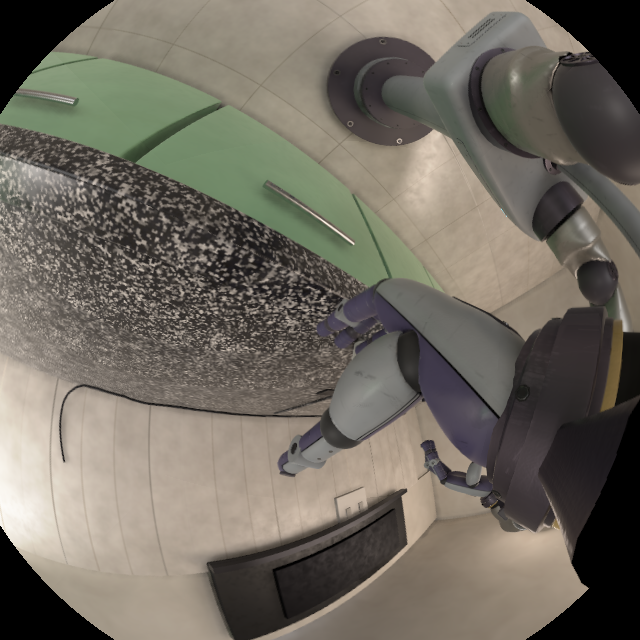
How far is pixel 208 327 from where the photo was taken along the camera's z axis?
0.350 metres

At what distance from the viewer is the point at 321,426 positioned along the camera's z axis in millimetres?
104

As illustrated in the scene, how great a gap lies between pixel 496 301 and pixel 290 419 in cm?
275.9

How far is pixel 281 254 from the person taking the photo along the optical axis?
250 mm

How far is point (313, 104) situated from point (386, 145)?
0.375 meters

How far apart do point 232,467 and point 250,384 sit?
30.79 inches

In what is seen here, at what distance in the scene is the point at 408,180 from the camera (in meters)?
1.010

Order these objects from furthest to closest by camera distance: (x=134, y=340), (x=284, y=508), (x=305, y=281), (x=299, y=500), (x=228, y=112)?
(x=299, y=500)
(x=284, y=508)
(x=228, y=112)
(x=134, y=340)
(x=305, y=281)

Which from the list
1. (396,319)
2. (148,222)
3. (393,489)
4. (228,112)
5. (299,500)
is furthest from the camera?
(393,489)

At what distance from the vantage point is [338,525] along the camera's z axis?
1.156 metres

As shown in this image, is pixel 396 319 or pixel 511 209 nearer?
pixel 396 319

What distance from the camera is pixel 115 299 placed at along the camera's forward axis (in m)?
0.247

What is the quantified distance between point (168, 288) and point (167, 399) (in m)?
0.787

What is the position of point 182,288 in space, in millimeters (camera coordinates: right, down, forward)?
(-180, -41, 261)

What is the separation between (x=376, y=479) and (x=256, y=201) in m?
2.257

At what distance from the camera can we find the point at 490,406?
4.3cm

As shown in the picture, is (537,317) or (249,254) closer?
(249,254)

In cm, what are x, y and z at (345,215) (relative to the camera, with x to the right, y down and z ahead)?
(8.5, -35.0, 71.0)

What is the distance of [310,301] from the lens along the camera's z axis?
0.310m

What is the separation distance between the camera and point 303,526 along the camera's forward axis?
106.8 cm

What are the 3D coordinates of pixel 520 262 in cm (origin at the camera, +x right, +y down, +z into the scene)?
(206.6, -59.2, 167.0)

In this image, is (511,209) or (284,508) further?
(284,508)

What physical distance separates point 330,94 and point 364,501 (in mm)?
2571
